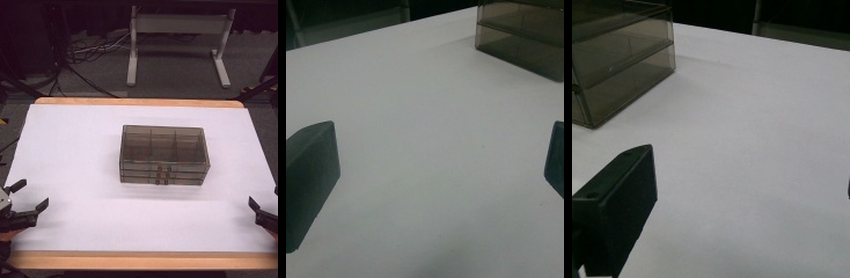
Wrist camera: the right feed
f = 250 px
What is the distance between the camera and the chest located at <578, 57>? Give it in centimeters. approx. 18.0 centimetres
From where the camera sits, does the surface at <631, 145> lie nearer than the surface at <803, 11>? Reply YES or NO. YES
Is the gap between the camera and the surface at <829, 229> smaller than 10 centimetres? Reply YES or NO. NO
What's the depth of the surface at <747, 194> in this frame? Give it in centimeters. approx. 16.1 centimetres
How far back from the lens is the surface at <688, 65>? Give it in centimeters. approx. 32.7 centimetres
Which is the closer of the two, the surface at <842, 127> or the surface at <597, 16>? the surface at <597, 16>
